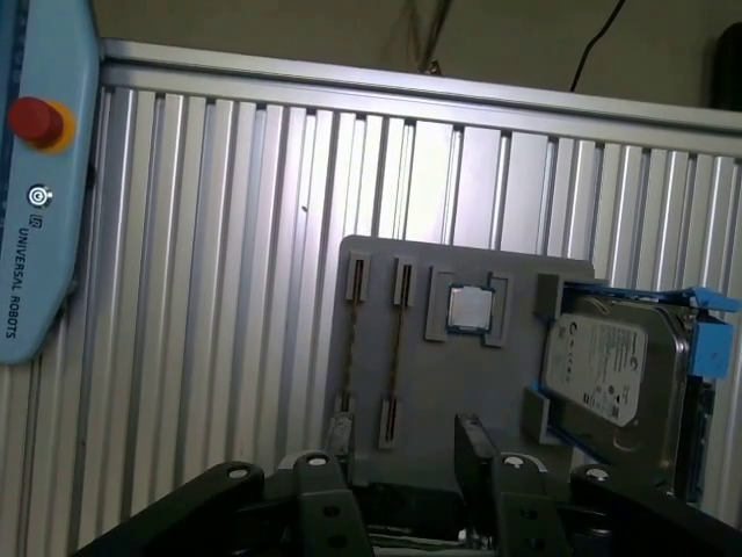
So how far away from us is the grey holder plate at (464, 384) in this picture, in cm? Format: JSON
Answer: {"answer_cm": 36.8}
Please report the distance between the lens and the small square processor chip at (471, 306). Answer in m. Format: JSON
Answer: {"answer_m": 0.354}
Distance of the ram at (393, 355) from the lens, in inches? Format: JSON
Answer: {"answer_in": 14.4}
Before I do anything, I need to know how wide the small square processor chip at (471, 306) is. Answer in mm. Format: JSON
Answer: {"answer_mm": 33}
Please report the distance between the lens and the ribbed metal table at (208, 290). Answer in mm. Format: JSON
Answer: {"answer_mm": 365}
